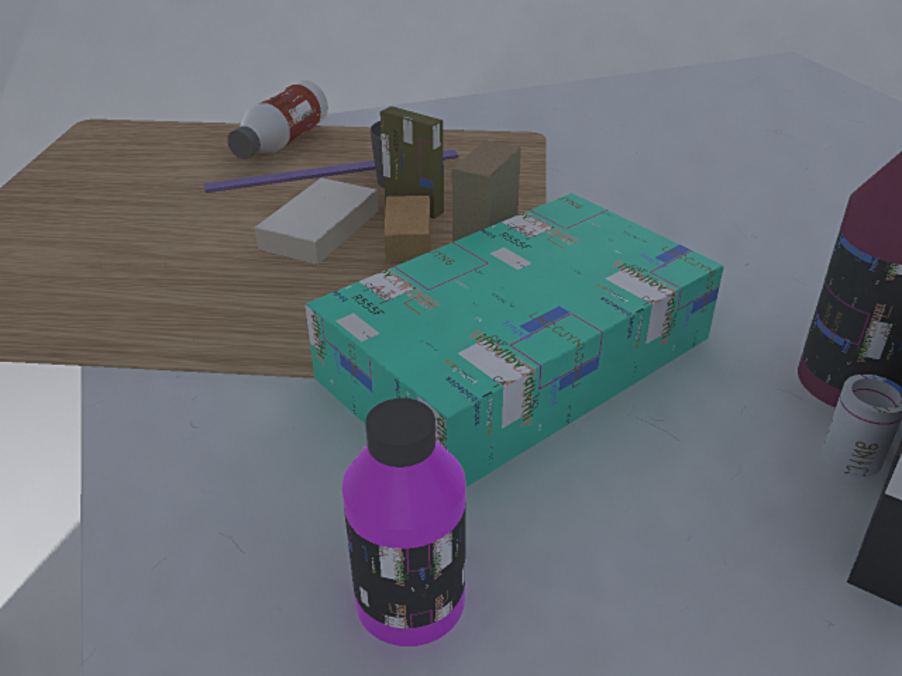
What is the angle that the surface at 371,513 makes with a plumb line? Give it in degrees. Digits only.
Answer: 32
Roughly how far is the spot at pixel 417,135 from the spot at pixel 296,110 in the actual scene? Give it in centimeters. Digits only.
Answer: 21.0
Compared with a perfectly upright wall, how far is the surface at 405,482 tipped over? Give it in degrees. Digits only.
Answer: 32
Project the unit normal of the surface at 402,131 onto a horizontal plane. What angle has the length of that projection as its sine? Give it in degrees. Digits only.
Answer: 90
